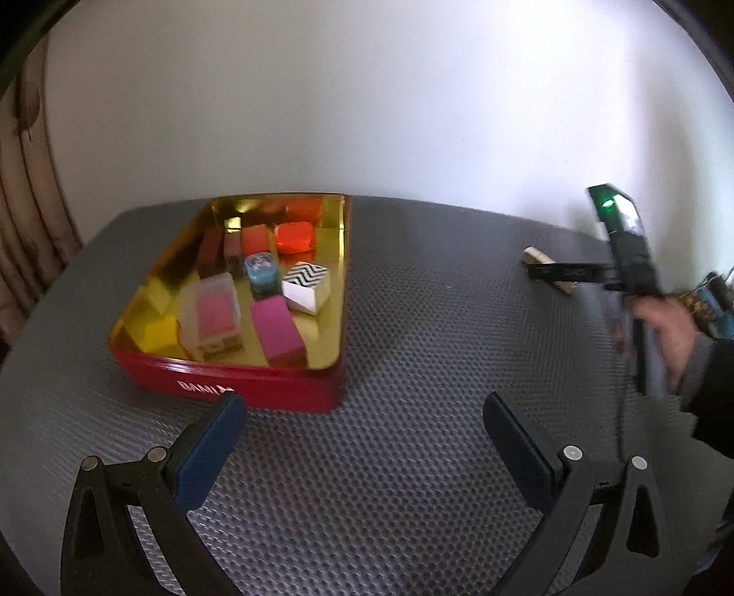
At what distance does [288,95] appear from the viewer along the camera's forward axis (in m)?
0.297

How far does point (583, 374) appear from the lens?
0.222m

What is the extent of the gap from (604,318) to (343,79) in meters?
0.481

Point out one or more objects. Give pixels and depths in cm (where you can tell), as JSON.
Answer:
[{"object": "magenta block", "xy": [277, 333], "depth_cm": 20.1}, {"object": "zigzag-patterned box", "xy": [306, 284], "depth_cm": 22.9}, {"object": "red tin", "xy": [238, 390]}]

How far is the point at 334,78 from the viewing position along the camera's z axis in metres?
0.284

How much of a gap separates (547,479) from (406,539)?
0.127m

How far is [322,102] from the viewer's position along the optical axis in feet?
1.014

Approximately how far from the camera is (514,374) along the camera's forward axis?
0.222m

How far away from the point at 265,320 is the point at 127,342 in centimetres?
12.2

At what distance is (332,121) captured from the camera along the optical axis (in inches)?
13.04

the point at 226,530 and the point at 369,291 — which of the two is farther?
the point at 369,291

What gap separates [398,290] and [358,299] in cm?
4.3

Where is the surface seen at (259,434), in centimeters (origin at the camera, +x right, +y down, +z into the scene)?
(-7.4, 8.7, 17.2)

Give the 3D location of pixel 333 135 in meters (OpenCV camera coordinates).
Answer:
(-0.047, -0.250, 0.347)

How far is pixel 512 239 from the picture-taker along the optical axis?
38.4 centimetres

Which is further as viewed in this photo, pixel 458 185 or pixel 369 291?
pixel 458 185

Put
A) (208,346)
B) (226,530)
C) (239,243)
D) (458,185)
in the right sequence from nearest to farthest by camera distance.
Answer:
1. (226,530)
2. (208,346)
3. (239,243)
4. (458,185)

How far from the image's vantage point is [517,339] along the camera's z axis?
250 mm
